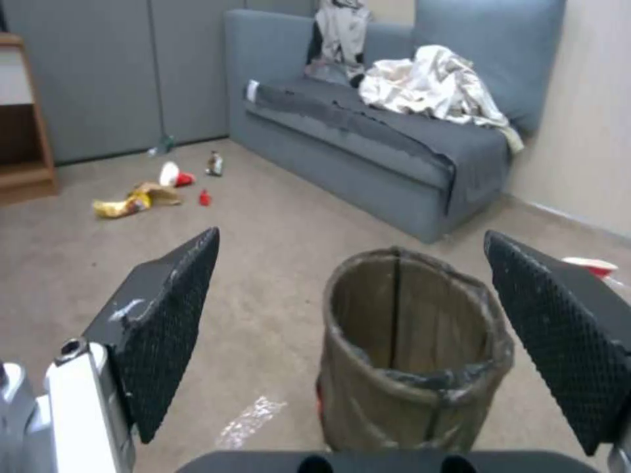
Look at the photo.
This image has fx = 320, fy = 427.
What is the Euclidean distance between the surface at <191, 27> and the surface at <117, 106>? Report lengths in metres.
0.48

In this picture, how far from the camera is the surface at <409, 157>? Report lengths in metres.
1.11

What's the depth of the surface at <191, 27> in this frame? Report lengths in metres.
1.65

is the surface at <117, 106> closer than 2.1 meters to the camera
Yes.

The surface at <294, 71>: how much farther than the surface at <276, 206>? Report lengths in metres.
0.61

